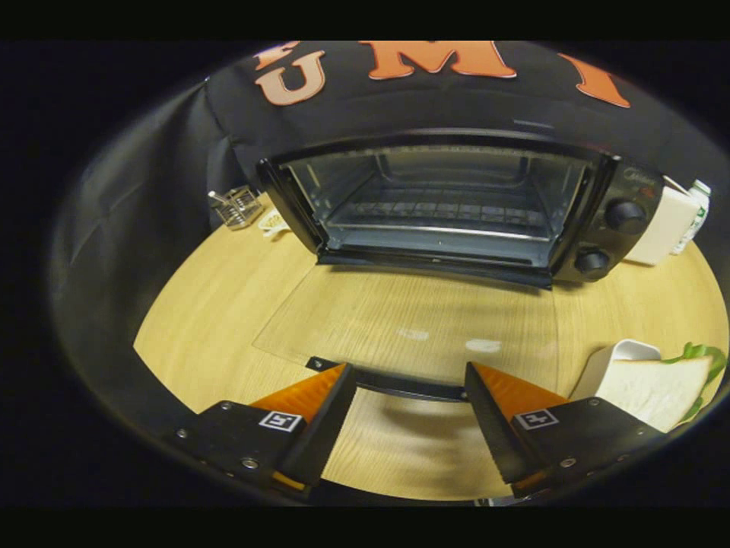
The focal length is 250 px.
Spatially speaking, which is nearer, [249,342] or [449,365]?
[449,365]

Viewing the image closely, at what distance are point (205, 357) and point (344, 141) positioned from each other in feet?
1.287

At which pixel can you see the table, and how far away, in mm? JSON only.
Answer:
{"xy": [214, 304], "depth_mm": 403}

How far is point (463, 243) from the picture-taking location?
10.48 inches

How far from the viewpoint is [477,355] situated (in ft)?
0.665

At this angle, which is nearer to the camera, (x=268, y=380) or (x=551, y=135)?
(x=551, y=135)

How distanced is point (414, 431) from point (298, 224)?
296 mm

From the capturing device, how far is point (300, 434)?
75mm

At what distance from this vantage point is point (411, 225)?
11.60 inches

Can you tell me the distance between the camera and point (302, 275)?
36.9 centimetres

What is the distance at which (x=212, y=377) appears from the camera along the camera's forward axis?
290 mm

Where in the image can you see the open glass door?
[412,327]

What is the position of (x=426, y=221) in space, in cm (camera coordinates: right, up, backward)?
(7.6, 7.6, -30.1)

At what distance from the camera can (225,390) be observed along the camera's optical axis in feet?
0.877

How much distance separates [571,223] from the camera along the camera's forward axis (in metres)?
0.158

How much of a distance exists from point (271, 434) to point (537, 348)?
0.230 m

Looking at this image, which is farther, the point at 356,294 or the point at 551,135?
the point at 356,294

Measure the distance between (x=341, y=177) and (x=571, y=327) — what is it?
36.2 cm

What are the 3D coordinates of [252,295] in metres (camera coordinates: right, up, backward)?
(-0.185, -0.038, -0.378)
